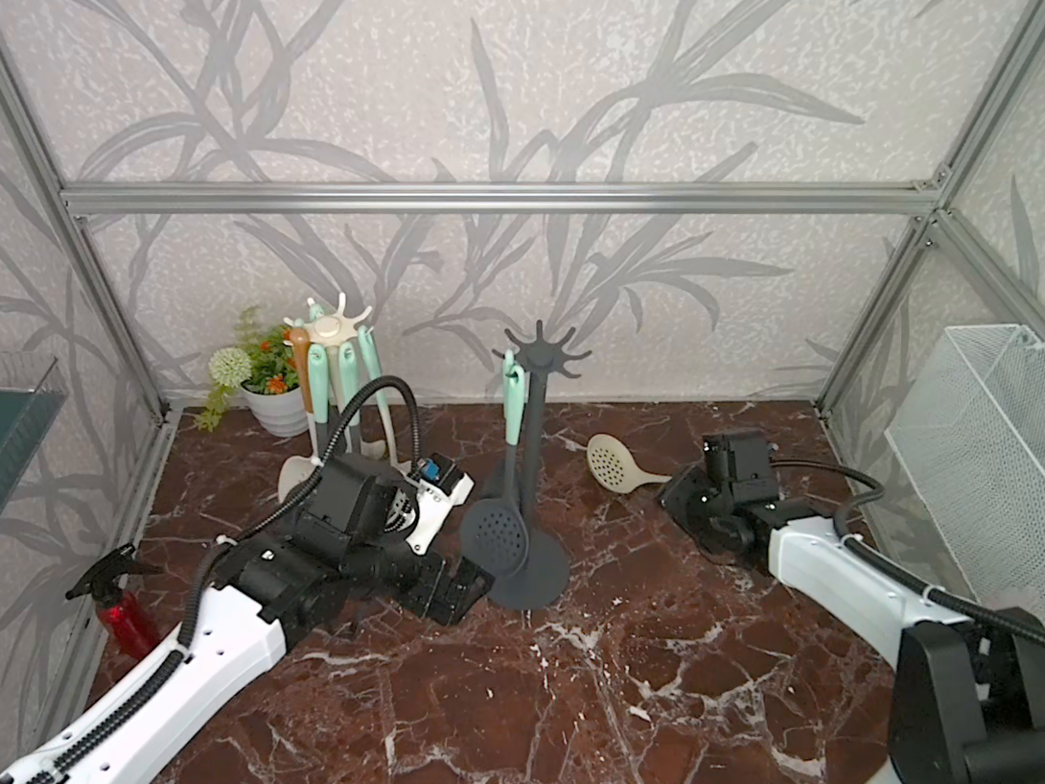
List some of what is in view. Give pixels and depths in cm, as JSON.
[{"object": "cream skimmer wooden handle", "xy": [301, 337], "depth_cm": 72.7}, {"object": "white pot with flowers", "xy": [267, 385], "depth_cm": 109.7}, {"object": "red spray bottle", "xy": [104, 582], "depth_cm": 83.4}, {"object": "cream utensil rack", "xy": [335, 329], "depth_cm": 74.3}]
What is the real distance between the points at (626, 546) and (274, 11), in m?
0.823
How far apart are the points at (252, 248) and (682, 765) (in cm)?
90.6
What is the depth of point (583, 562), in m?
1.032
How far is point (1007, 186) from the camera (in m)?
0.873
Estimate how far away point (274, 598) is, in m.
0.512
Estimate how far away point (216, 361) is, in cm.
107.3
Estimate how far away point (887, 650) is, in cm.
52.6
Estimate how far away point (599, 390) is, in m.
1.259
